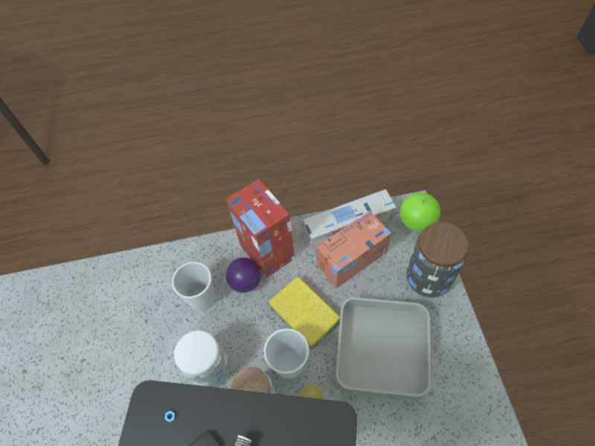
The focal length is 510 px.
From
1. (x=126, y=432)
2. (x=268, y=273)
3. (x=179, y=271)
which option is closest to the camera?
(x=126, y=432)

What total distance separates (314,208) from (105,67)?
113.7 cm

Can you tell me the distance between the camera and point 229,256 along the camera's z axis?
1.01 metres

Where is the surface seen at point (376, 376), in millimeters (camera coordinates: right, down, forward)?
(137, 266, 878)

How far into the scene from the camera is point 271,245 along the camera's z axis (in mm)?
894

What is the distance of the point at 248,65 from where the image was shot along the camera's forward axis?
2123 millimetres

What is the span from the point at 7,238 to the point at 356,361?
141.9cm

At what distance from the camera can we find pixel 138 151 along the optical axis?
1.92 m

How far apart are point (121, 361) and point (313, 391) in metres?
0.35

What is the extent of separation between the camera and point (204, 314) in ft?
3.12

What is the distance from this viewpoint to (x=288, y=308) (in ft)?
3.02

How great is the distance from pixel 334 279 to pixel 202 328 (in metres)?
0.26

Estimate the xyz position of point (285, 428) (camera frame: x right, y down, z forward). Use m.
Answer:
(-0.012, 0.222, 0.549)

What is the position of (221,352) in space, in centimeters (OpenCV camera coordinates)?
(-12.4, 21.0, 82.3)

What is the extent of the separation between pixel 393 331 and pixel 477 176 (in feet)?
3.46

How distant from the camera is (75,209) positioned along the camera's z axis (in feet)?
5.92

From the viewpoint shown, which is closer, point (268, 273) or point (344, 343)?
point (344, 343)

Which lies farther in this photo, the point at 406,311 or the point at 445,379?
the point at 406,311

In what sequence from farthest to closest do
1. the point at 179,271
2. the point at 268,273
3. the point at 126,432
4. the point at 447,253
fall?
the point at 268,273, the point at 179,271, the point at 447,253, the point at 126,432

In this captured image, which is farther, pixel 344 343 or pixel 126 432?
pixel 344 343

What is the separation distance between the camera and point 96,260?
101.9 cm

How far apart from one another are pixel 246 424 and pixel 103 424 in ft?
1.42

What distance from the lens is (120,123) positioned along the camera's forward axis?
1997mm
